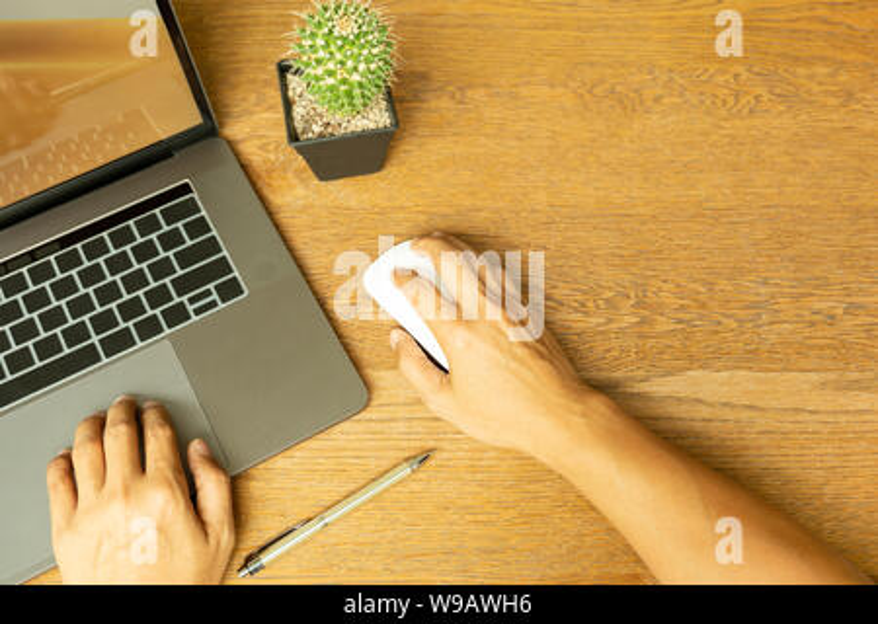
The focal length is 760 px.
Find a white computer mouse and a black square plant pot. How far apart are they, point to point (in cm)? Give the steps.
White computer mouse: at (399, 301), depth ~ 49.7 cm
Black square plant pot: at (338, 147), depth ~ 47.8 cm
Offset in the image plane ~ 10.4 cm
Depth offset = 49.7 - 47.8 = 1.9 cm
Total distance = sqrt(offset in the image plane**2 + depth offset**2) = sqrt(10.4**2 + 1.9**2) = 10.6 cm
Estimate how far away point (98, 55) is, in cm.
42.4
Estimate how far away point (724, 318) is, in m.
0.513
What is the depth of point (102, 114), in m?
0.460
